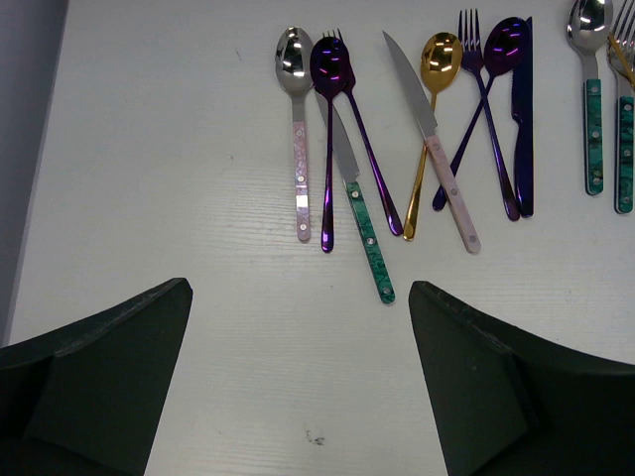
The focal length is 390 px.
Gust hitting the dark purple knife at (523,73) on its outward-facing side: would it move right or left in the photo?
left

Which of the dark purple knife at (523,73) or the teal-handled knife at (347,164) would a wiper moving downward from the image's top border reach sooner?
the dark purple knife

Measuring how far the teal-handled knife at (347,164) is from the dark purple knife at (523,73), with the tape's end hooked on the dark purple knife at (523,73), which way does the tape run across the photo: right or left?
left

